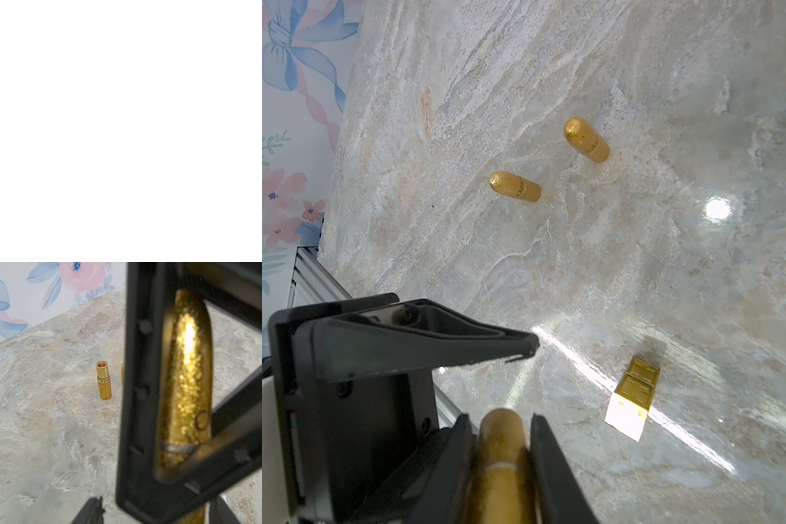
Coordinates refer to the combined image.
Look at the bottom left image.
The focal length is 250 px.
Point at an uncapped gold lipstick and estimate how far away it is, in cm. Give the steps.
Location: (103, 380)
Edges: (101, 361), (105, 399)
Size in the image = √((105 - 101)² + (399 - 361)²) = 38 px
Actual size ≈ 5.9 cm
Depth = focal length × actual size / size in the image = 250 × 5.9 / 38 = 38.8 cm
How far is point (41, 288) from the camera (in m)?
0.57
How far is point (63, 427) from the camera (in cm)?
34.9
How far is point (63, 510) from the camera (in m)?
0.27
